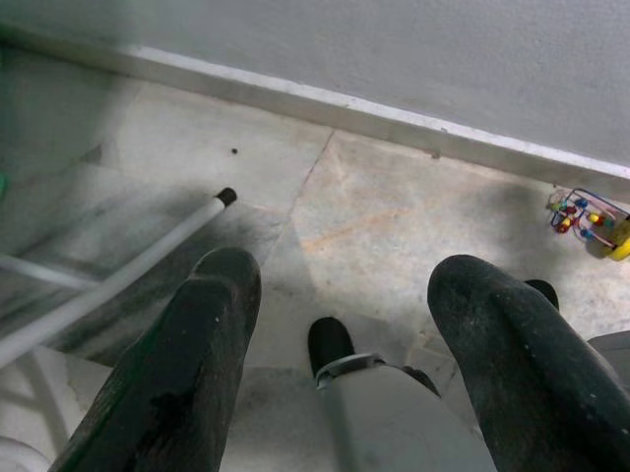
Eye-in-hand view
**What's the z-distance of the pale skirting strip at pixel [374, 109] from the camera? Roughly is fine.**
24 inches

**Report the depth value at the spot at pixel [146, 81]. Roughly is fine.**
29 inches

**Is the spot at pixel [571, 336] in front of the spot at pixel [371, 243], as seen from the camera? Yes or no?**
yes

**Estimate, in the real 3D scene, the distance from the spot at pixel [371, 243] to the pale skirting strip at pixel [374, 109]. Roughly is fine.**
8 inches

